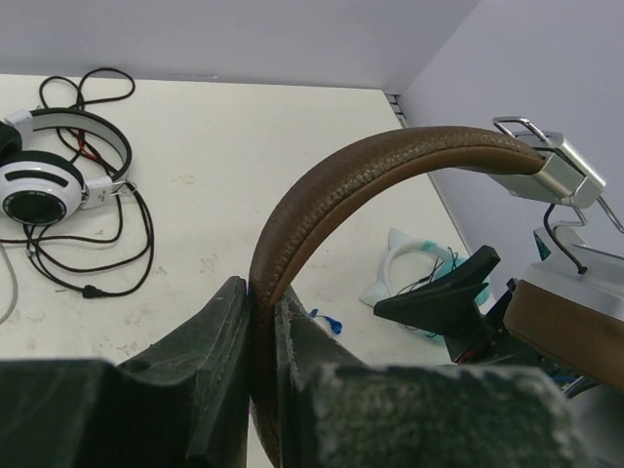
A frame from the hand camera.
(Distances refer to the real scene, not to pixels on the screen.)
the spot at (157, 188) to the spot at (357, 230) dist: 34 cm
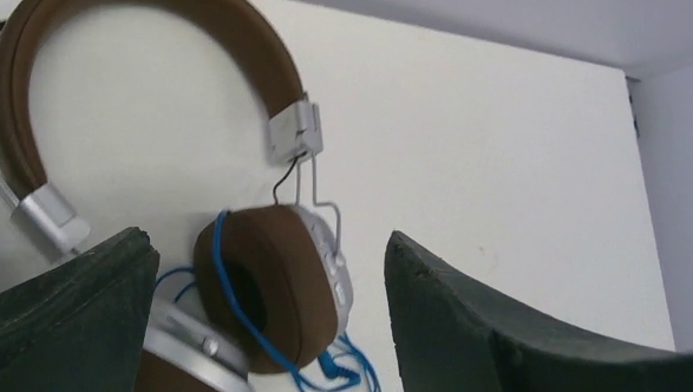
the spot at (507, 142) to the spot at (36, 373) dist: 40 cm
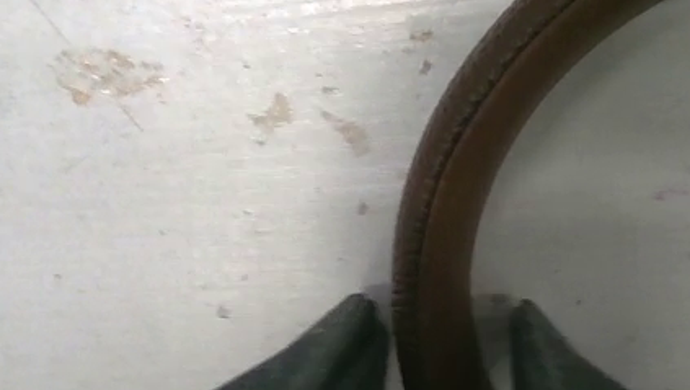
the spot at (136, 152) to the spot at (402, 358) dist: 7 cm
